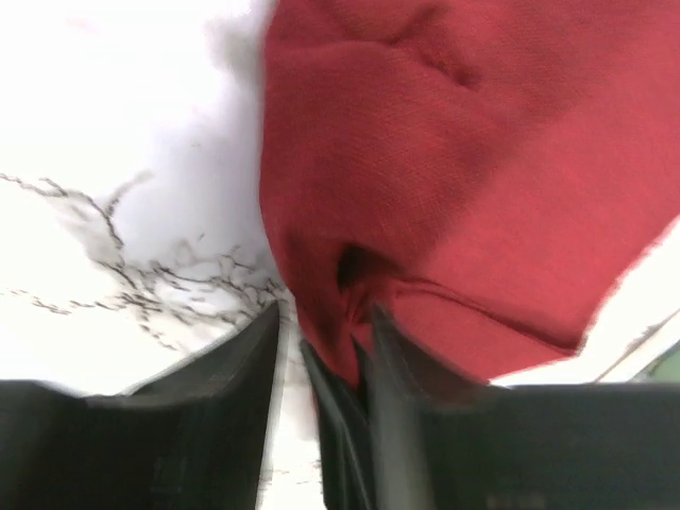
the surface at x=455, y=176 or the surface at x=190, y=491 in front = The surface at x=190, y=491.
direct distance the surface at x=192, y=95–the surface at x=659, y=252 = 31.4 cm.
which farther the surface at x=409, y=157 vs the surface at x=192, y=95 = The surface at x=409, y=157.
the surface at x=85, y=318 z distance from camera = 14.1 cm.
nearer the camera, the surface at x=659, y=252 or the surface at x=265, y=238 = The surface at x=265, y=238.
distance between the surface at x=455, y=176 and the surface at x=409, y=157 = 2.5 cm.
